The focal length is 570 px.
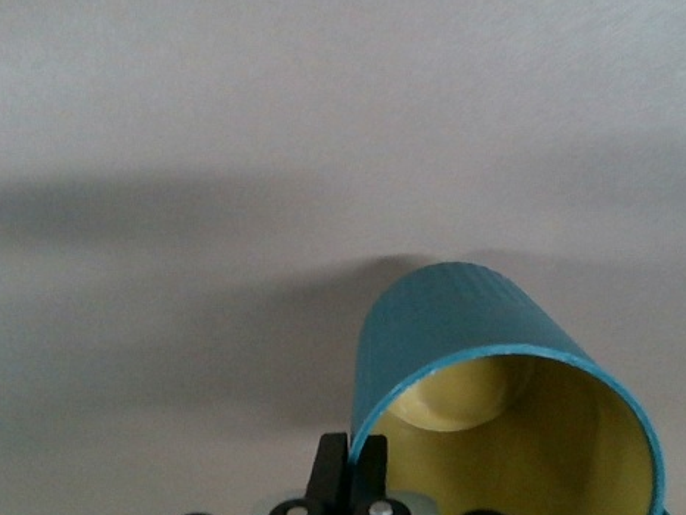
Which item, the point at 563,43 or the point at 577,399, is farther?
the point at 563,43

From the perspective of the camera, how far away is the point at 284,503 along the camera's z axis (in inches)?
4.75

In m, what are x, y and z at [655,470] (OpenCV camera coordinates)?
(0.074, 0.051, 0.129)

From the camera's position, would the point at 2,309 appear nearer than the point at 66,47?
No

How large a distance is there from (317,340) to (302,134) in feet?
0.324

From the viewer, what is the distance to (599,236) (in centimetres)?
26.0

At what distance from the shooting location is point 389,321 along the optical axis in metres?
0.180

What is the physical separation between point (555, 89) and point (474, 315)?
14.1 cm

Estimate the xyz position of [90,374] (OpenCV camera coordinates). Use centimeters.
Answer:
(-12.6, 5.9, 29.7)

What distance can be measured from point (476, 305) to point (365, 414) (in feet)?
0.163

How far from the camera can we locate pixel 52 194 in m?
0.271

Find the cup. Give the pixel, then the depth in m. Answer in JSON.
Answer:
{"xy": [507, 378], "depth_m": 0.221}

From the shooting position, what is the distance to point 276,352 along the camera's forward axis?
0.285 meters

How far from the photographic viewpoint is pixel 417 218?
0.262 m

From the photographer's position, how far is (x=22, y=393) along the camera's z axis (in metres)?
0.303

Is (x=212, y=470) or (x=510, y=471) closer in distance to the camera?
(x=510, y=471)

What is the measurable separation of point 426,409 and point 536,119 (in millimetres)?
135

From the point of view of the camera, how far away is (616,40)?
23.6 cm
